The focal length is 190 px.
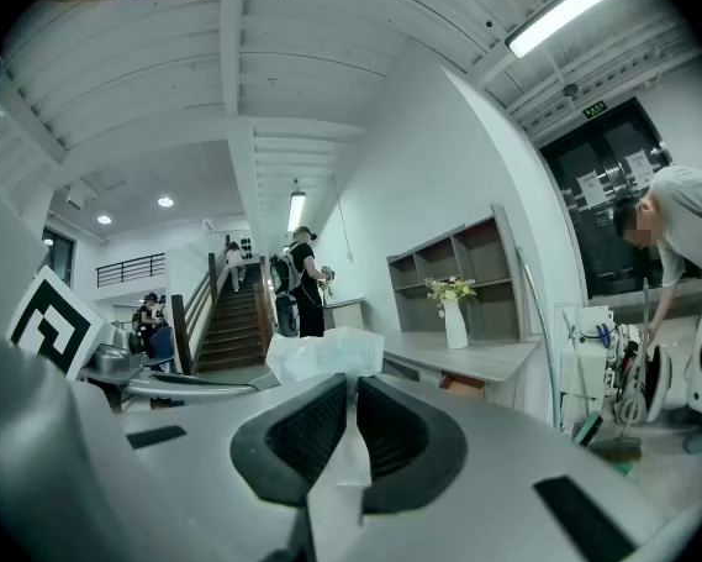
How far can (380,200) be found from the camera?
1626 mm

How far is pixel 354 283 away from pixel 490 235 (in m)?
1.755

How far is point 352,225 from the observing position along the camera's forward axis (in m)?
2.248

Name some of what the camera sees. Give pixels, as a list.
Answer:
- paper (321, 353)

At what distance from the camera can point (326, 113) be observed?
1.372 m

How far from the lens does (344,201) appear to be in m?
2.332

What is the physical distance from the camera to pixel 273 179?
94.07 inches

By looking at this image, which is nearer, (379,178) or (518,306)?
(518,306)

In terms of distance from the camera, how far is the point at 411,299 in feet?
4.651

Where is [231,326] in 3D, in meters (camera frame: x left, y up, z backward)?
(2.475, -0.935, -3.401)

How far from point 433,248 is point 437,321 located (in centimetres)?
49.2

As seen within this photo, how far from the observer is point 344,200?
2326mm

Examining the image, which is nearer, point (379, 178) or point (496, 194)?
point (496, 194)

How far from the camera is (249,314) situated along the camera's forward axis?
375.1 cm

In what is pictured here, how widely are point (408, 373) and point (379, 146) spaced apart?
6.437 ft

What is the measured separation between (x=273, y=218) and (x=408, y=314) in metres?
3.225

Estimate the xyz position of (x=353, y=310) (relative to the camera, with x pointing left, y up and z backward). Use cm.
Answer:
(-2.4, -28.4, -176.6)
